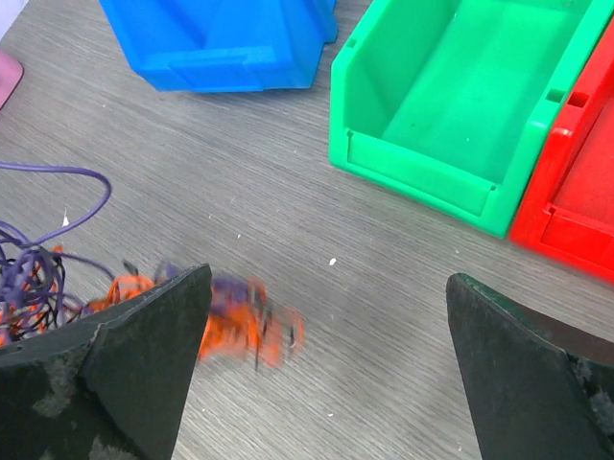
Q: Does the bright green plastic bin @ (458, 69) fall inside the left half of the frame?
A) yes
B) no
A: B
Q: Suppose a robot drags the bright green plastic bin @ (458, 69) a little to the left. Relative to the image, is that away from the centre or toward the centre?
A) away from the centre
B) toward the centre
A: B
